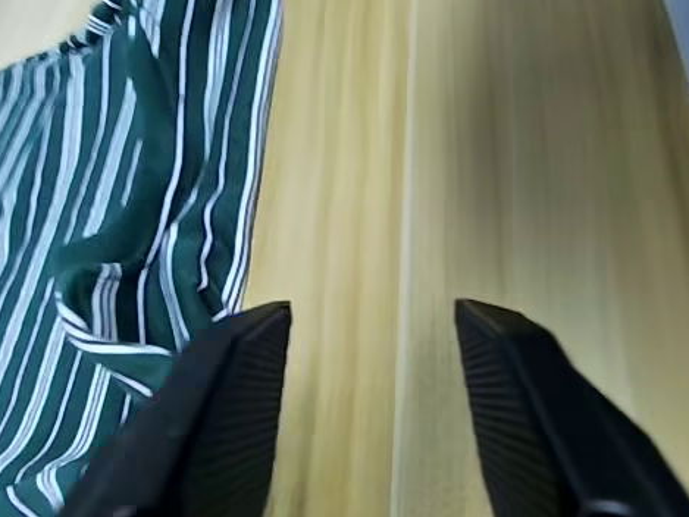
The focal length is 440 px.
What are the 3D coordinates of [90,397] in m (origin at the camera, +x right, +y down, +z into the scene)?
(-0.105, 0.057, 0.178)

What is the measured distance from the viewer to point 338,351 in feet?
0.52

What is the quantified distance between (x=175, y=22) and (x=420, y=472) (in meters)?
0.26

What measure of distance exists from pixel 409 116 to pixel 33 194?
0.730 feet

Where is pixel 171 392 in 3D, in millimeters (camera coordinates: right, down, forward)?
(-24, 19, 61)

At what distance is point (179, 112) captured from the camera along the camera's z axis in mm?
239

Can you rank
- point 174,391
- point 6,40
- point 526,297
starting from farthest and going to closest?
point 6,40 > point 526,297 > point 174,391

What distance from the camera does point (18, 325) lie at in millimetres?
215

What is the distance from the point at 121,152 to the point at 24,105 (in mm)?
131

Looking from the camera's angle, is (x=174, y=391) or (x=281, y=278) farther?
(x=281, y=278)

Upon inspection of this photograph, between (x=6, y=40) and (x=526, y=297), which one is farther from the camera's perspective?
(x=6, y=40)

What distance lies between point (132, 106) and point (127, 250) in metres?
0.10

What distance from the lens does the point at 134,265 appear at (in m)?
0.20

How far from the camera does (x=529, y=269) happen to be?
0.495ft

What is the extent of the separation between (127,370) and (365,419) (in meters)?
0.10

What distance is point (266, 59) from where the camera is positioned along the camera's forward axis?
0.801ft

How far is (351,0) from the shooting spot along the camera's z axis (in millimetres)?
246

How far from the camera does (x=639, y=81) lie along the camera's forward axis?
0.563 feet

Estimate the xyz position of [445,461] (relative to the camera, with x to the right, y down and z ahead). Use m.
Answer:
(0.030, 0.061, 0.130)

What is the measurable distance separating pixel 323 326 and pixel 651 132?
0.13m

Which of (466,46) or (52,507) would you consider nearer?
(52,507)

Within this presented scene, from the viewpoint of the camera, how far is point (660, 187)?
0.15 meters

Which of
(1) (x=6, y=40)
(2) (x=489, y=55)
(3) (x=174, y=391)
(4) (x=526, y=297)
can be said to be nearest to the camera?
(3) (x=174, y=391)
